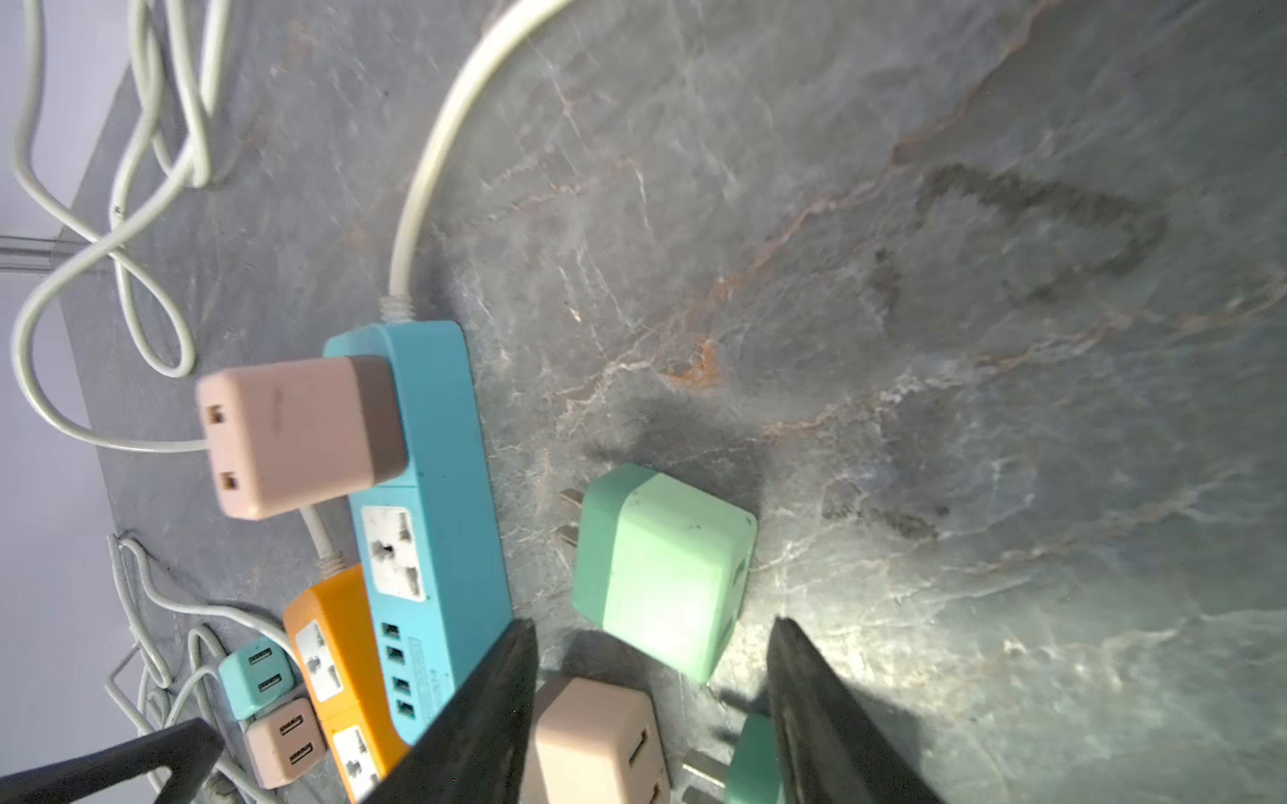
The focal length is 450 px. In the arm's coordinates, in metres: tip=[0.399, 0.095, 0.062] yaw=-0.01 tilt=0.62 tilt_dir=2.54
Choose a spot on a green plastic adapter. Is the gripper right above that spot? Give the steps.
Green plastic adapter: at (663, 540)
Spot straight below the gripper: (692, 587)
Offset right in the image ≈ -0.008 m
Offset up in the image ≈ 0.010 m
Image right, in the arm's axes = (cos(yaw), sin(yaw)) = (cos(-0.01), sin(-0.01)) = (1.000, -0.010)
Image up, in the arm's axes = (-sin(yaw), cos(yaw)) = (0.010, 1.000)
Move = offset right × image right + offset up × image up = -0.008 × (1.000, -0.010) + 0.010 × (0.010, 1.000) = (-0.008, 0.010) m
New position = tip + move = (0.399, 0.095) + (-0.008, 0.010) = (0.391, 0.105) m
Distance to move = √((-0.008)² + 0.010²) = 0.013 m
Lined up (within 0.02 m)? 0.013 < 0.02, so yes
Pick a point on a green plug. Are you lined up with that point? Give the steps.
Green plug: at (757, 777)
Spot straight below the gripper: (692, 587)
Offset right in the image ≈ 0.016 m
Offset up in the image ≈ -0.047 m
Image right, in the arm's axes = (cos(yaw), sin(yaw)) = (cos(-0.01), sin(-0.01)) = (1.000, -0.010)
Image up, in the arm's axes = (-sin(yaw), cos(yaw)) = (0.010, 1.000)
Move = offset right × image right + offset up × image up = 0.016 × (1.000, -0.010) + (-0.047) × (0.010, 1.000) = (0.016, -0.047) m
New position = tip + move = (0.399, 0.095) + (0.016, -0.047) = (0.415, 0.048) m
Distance to move = √(0.016² + (-0.047)²) = 0.050 m
Lined up (within 0.02 m)? 0.050 ≥ 0.02, so no
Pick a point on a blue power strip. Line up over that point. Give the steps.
Blue power strip: at (426, 531)
Spot straight below the gripper: (692, 587)
Offset right in the image ≈ -0.104 m
Offset up in the image ≈ -0.008 m, after correcting for the viewing angle (in raw pixels, the point is above the landing spot)
Image right, in the arm's axes = (cos(yaw), sin(yaw)) = (cos(-0.01), sin(-0.01)) = (1.000, -0.010)
Image up, in the arm's axes = (-sin(yaw), cos(yaw)) = (0.010, 1.000)
Move = offset right × image right + offset up × image up = -0.104 × (1.000, -0.010) + (-0.008) × (0.010, 1.000) = (-0.104, -0.007) m
New position = tip + move = (0.399, 0.095) + (-0.104, -0.007) = (0.295, 0.088) m
Distance to move = √((-0.104)² + (-0.007)²) = 0.104 m
Lined up to begin with (within 0.02 m)? 0.104 ≥ 0.02, so no
